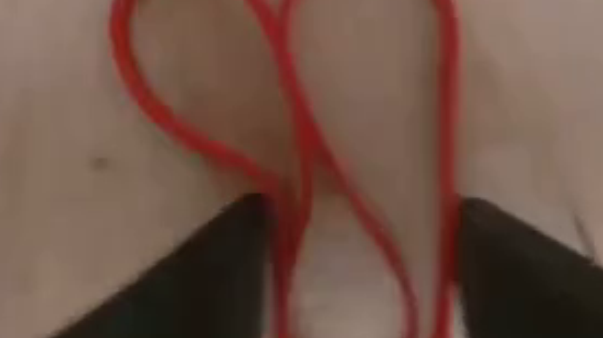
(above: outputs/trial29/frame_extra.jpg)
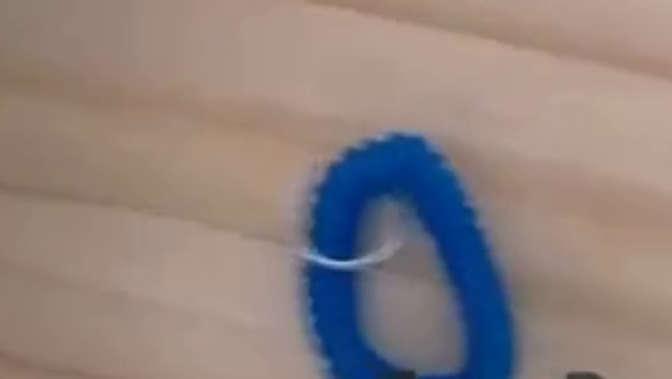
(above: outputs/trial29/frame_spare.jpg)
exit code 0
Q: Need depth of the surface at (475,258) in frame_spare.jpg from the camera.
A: 0.16m.
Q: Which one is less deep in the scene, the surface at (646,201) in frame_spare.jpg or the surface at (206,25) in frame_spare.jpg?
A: The surface at (646,201) in frame_spare.jpg.
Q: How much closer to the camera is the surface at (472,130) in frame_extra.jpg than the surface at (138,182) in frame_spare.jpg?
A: 0.08m.
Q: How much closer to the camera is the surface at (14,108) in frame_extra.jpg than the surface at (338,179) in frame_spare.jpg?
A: 0.06m.
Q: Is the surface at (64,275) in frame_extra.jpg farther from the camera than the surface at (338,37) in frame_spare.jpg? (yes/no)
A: No.
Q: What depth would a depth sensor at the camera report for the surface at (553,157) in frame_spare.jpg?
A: 0.16m.
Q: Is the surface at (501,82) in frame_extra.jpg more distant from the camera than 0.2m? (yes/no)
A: No.
